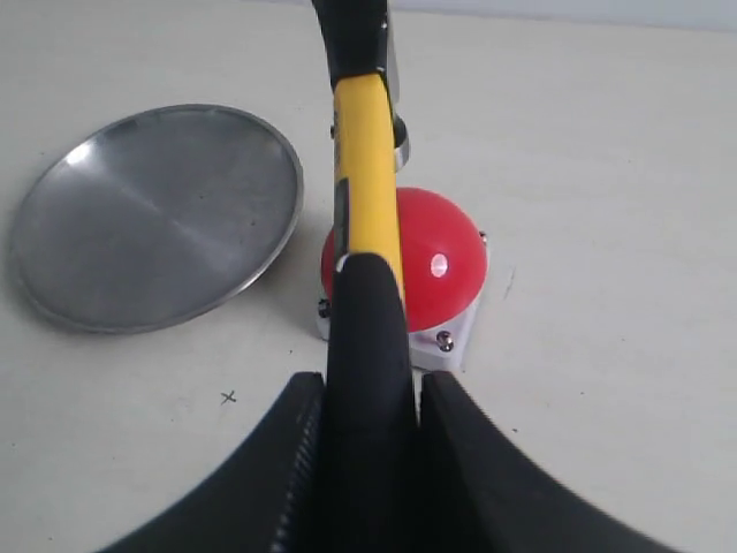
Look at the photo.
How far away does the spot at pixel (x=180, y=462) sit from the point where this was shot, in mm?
306 mm
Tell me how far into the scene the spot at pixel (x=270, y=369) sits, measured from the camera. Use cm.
33.3 cm
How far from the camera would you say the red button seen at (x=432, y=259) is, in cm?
29.2 cm
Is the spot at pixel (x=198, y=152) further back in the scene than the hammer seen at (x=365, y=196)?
yes
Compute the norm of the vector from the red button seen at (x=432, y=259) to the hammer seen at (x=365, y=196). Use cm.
16.3 cm
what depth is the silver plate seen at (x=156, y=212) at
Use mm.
407 mm
